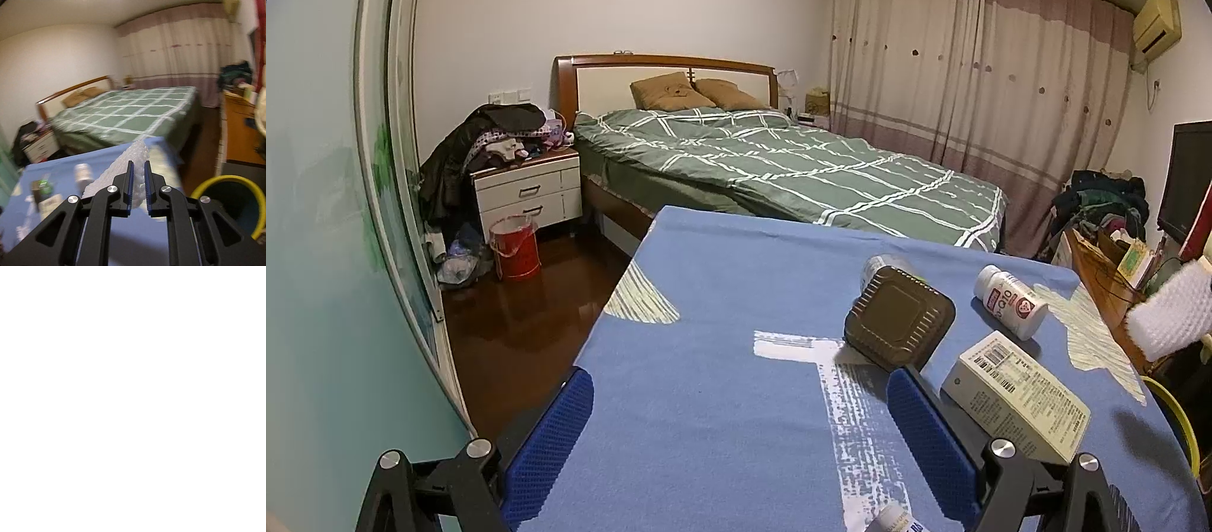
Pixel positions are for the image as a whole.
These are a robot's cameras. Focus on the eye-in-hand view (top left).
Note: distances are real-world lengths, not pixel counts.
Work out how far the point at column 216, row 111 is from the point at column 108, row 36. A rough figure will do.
3.4m
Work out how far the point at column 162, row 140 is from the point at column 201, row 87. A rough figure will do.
2.6m
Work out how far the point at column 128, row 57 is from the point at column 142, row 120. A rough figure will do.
2.8m
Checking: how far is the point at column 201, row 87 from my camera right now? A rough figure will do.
2.3m
